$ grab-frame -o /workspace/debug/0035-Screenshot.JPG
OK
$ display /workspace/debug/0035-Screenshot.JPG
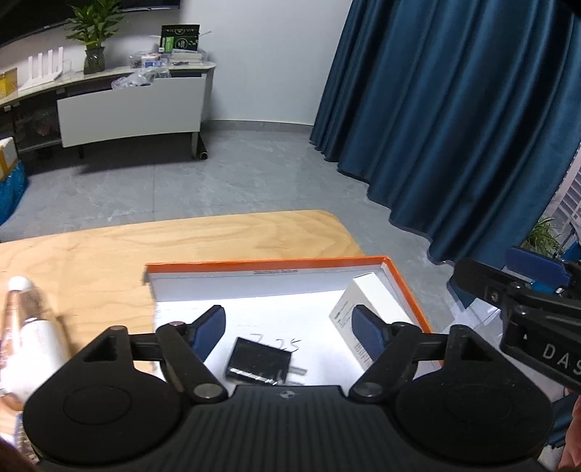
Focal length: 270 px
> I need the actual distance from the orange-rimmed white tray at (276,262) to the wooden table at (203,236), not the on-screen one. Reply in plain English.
The segment joining the orange-rimmed white tray at (276,262) and the wooden table at (203,236) has a length of 11.3 cm.
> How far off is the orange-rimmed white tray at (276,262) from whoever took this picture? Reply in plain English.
From the viewpoint of this photo, the orange-rimmed white tray at (276,262) is 22.1 cm away.
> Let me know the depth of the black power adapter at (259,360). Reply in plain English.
The black power adapter at (259,360) has a depth from the camera of 17.8 cm.
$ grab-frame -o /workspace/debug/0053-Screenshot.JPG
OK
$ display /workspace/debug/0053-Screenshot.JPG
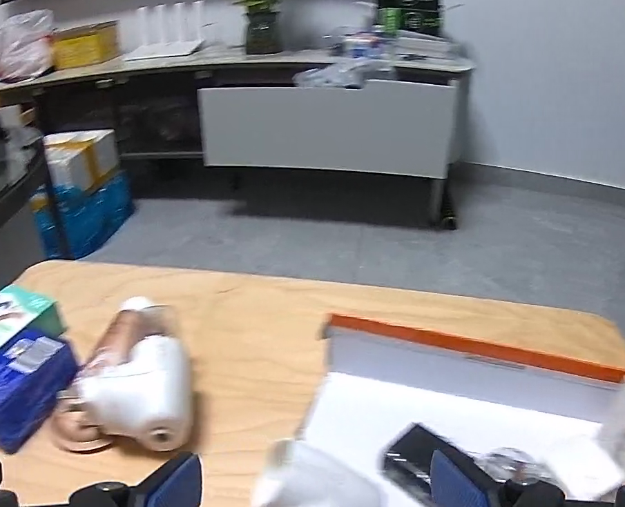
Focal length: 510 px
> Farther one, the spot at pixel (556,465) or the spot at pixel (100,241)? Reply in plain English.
Of the spot at pixel (556,465) and the spot at pixel (100,241), the one farther from the camera is the spot at pixel (100,241).
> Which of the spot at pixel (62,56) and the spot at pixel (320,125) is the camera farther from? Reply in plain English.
Ranking the spot at pixel (62,56) and the spot at pixel (320,125) by depth, the farther comes out as the spot at pixel (62,56).
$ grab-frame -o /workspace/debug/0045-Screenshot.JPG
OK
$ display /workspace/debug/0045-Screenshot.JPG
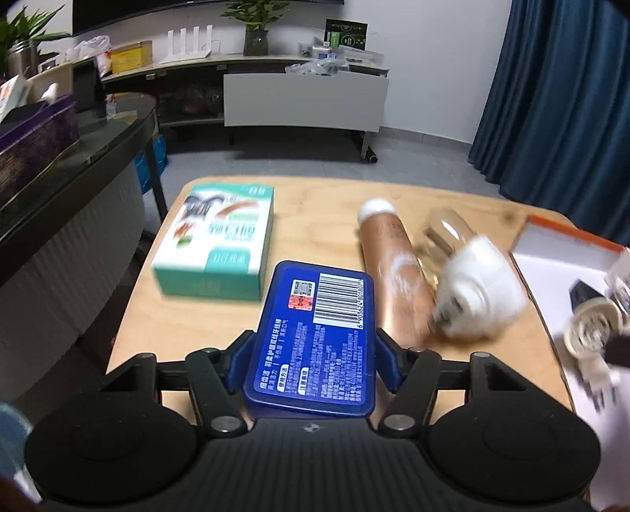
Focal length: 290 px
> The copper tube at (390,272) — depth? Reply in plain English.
The estimated depth of the copper tube at (390,272) from the camera is 18.7 cm.
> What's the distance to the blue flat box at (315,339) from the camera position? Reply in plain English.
The blue flat box at (315,339) sits 12.7 cm from the camera.
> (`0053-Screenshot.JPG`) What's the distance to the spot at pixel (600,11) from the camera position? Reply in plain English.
In camera coordinates, the spot at pixel (600,11) has a depth of 131.1 cm.
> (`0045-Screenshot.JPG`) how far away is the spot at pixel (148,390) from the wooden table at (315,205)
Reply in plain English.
Measured in 3D, the distance from the wooden table at (315,205) to the spot at pixel (148,390) is 23.1 cm.
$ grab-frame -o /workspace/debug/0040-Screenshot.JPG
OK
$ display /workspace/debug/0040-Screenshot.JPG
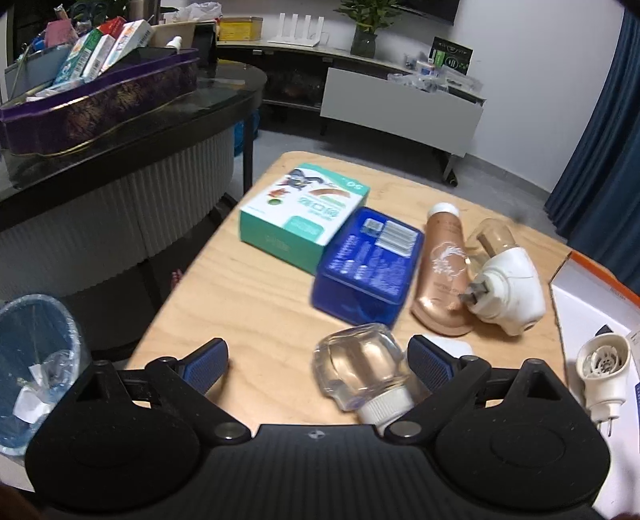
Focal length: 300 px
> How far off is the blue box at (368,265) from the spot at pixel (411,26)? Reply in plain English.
Between the spot at pixel (411,26) and the blue box at (368,265), the distance is 154.1 cm.
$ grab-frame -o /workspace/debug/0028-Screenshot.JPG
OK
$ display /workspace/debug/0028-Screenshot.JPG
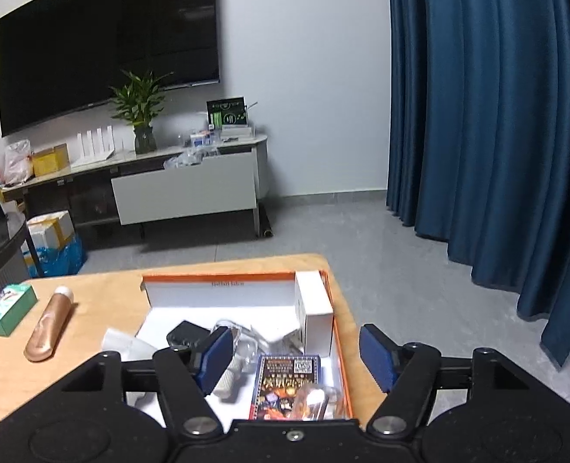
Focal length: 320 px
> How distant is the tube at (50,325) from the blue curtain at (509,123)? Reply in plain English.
A straight line from the blue curtain at (509,123) to the tube at (50,325) would be 122.8 cm long.
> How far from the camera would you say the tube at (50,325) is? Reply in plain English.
From the lens, the tube at (50,325) is about 32.7 cm away.
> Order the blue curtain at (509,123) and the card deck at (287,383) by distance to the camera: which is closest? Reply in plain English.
Between the blue curtain at (509,123) and the card deck at (287,383), the one closer to the camera is the card deck.
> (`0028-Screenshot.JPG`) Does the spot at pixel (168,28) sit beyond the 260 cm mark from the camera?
No
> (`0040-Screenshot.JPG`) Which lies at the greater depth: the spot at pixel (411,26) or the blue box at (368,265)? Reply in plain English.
Comparing the blue box at (368,265) and the spot at pixel (411,26), the more distant object is the spot at pixel (411,26).
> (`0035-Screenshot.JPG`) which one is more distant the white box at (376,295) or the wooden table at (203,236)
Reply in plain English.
Given the white box at (376,295) and the wooden table at (203,236), the farther one from the lens is the wooden table.
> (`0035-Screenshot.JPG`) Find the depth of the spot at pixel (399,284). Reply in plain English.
The depth of the spot at pixel (399,284) is 23.7 cm.
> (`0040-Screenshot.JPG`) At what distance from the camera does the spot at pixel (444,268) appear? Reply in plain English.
The z-distance from the camera to the spot at pixel (444,268) is 21.4 cm.
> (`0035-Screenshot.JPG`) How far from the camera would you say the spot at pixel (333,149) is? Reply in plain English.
In camera coordinates, the spot at pixel (333,149) has a depth of 143.7 cm.
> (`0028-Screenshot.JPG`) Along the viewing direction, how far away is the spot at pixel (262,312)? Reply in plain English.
Looking through the camera, the spot at pixel (262,312) is about 36.7 cm away.
